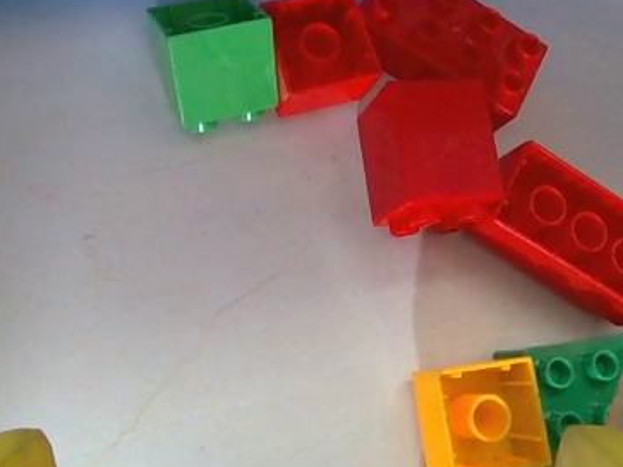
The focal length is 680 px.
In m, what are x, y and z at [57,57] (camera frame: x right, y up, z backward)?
(-0.080, 0.056, -0.209)

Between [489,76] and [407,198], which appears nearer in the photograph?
[407,198]

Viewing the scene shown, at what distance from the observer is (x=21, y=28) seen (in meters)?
0.21

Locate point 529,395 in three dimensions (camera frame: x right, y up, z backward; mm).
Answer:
(64, -47, -200)

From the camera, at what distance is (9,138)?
0.657 feet

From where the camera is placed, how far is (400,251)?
0.732 ft

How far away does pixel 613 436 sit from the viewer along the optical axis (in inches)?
3.42

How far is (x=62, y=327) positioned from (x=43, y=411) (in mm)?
24

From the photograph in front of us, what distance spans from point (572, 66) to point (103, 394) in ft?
0.66

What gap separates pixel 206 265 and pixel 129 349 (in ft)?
0.11

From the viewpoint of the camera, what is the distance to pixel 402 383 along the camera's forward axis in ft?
0.70

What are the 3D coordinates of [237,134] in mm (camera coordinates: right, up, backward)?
(-24, 32, -218)

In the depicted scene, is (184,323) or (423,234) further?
(423,234)

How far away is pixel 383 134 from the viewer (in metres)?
0.21

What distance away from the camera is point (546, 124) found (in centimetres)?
24.7

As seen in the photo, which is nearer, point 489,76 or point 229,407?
point 229,407

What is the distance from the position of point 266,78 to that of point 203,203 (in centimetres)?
4.3

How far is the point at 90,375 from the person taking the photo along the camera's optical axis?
0.19 metres

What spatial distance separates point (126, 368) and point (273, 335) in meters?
0.04

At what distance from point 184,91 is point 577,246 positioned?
131 mm

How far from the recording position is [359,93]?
22.0 centimetres
